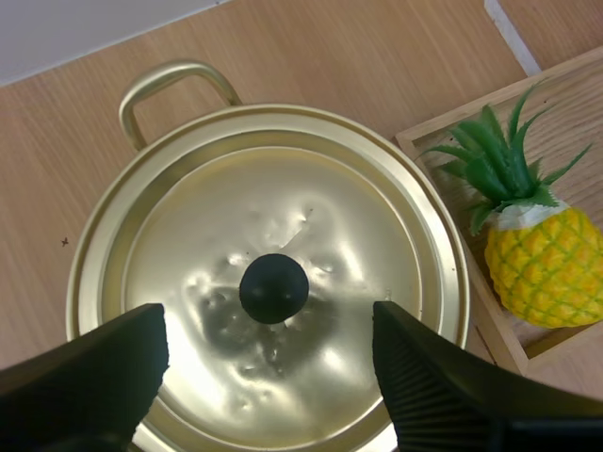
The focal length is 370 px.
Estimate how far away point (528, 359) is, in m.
0.208
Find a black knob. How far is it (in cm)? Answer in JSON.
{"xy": [273, 289], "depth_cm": 14.3}
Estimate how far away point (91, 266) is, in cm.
15.8
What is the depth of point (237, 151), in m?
0.174
